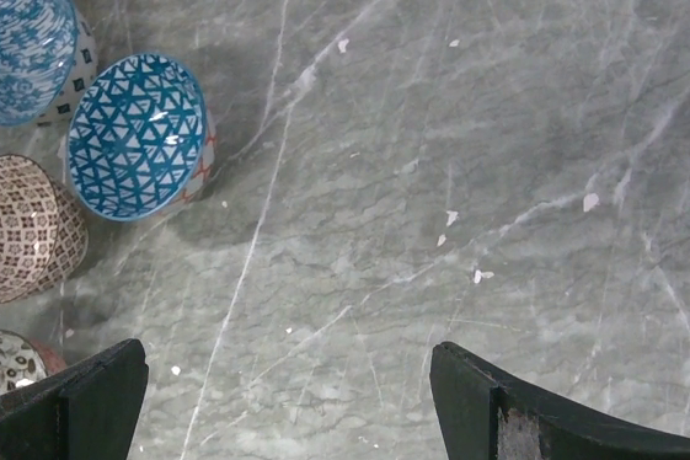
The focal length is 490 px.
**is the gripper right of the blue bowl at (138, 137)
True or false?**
true

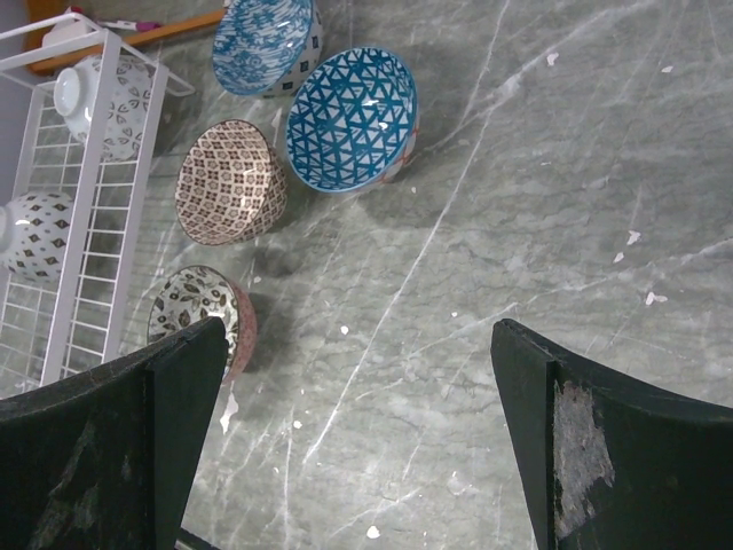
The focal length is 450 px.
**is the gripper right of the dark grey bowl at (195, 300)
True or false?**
true

